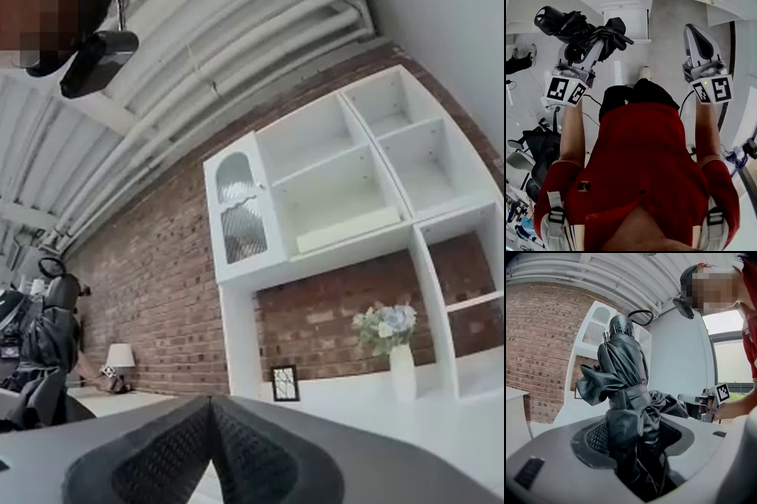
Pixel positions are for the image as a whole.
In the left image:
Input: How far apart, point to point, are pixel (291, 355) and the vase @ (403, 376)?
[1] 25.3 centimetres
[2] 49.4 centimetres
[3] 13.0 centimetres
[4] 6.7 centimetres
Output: 2
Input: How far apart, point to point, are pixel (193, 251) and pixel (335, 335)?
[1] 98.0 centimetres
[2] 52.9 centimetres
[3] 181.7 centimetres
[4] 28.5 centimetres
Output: 1
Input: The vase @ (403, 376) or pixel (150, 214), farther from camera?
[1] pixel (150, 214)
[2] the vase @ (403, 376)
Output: 1
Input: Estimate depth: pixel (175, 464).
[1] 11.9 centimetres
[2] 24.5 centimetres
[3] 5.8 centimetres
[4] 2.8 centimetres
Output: 3
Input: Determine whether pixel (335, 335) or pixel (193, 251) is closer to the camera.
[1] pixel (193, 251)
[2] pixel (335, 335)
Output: 2
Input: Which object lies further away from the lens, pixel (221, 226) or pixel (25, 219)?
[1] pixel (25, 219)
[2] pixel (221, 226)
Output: 1
